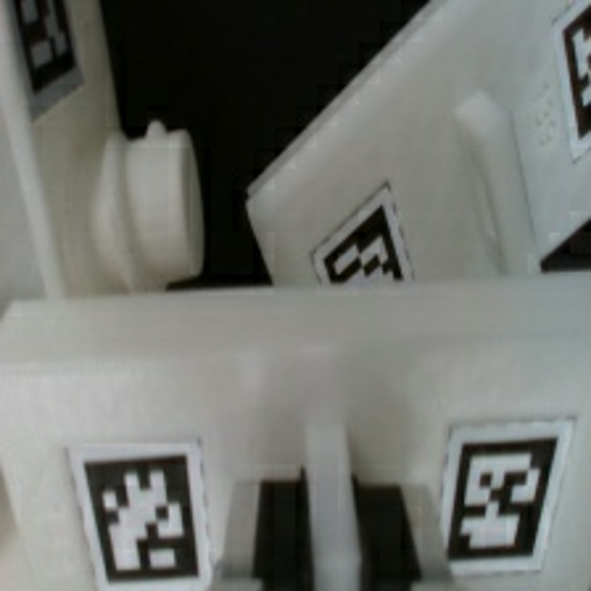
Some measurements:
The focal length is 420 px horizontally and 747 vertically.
Check whether the distance from the camera to the surface at x=368, y=455 is below 0.2 metres. Answer: Yes
Range to the surface at x=38, y=434? Use meters. Roughly is fine. Answer: 0.07
Checking: how far is the surface at x=162, y=375 from the surface at x=180, y=515? Use meters. Roughly is fine. Answer: 0.02
What distance separates the surface at x=162, y=375 from the camera? Use meters. Roughly is fine. Answer: 0.07
If I'm looking through this camera, how far away is the surface at x=51, y=489? Use meters. Roughly is fine. Answer: 0.08
What distance separates the surface at x=180, y=515 from the camera? Use meters. Roughly is fine. Answer: 0.08
